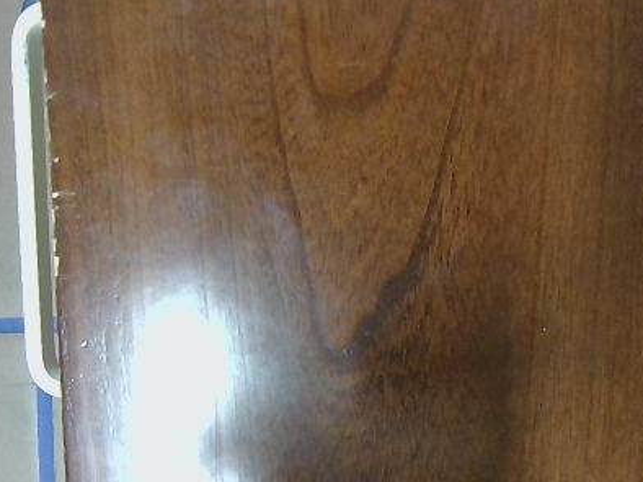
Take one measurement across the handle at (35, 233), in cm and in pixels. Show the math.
Actual size ≈ 15.8 cm
Opposite edges: (24, 12), (43, 389)
Size in the image = √((43 - 24)² + (389 - 12)²) = 377 px
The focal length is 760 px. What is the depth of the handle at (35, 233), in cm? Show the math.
Depth = focal length · actual size / size in the image = 760 · 15.8 / 377 = 31.9 cm
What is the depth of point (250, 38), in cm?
26.1
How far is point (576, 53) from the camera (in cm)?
26.4
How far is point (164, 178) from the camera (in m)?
0.27
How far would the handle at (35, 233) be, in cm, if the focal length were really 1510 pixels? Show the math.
Depth = focal length · actual size / size in the image = 1510 · 15.8 / 377 = 63.3 cm
